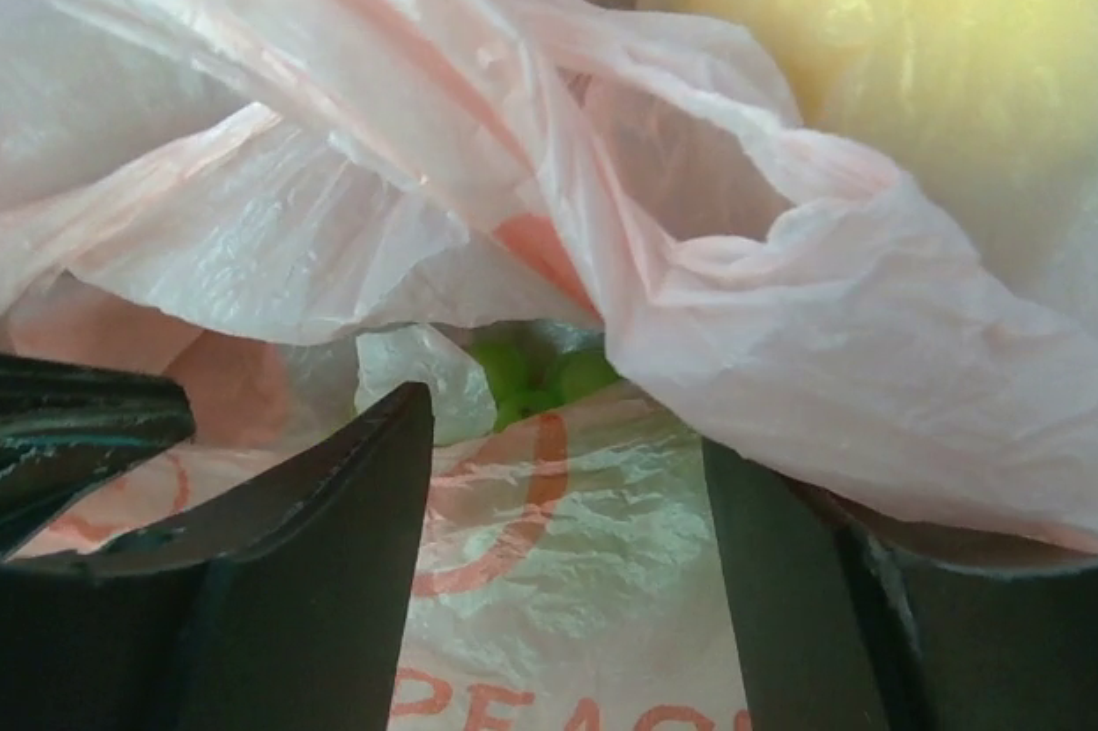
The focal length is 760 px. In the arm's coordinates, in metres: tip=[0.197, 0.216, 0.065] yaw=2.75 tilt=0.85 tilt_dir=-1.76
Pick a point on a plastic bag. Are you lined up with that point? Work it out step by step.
Plastic bag: pixel (450, 192)
Where the gripper would land if lowered vertically: (582, 388)
Error right in the image: about -0.009 m
Error up in the image: about 0.036 m
Image right, in the arm's axes = (cos(yaw), sin(yaw)) = (cos(2.75), sin(2.75)) = (-0.924, 0.382)
Image up, in the arm's axes = (-sin(yaw), cos(yaw)) = (-0.382, -0.924)
Move = error right * image right + error up * image up = -0.009 * (-0.924, 0.382) + 0.036 * (-0.382, -0.924) = (-0.005, -0.037) m
New position = tip + move = (0.197, 0.216) + (-0.005, -0.037) = (0.192, 0.179) m
Distance to move = sqrt((-0.005)^2 + (-0.037)^2) = 0.037 m
Lined up (within 0.02 m)? 0.037 >= 0.02, so no
